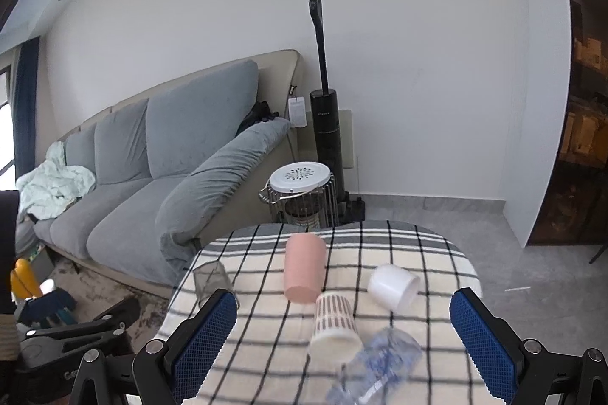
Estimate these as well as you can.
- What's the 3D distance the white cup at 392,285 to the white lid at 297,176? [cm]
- 46.7 centimeters.
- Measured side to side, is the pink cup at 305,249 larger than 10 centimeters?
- No.
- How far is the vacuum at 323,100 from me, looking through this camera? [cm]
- 95.1 centimeters.
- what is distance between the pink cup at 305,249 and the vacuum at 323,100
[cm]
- 72.9 centimeters.
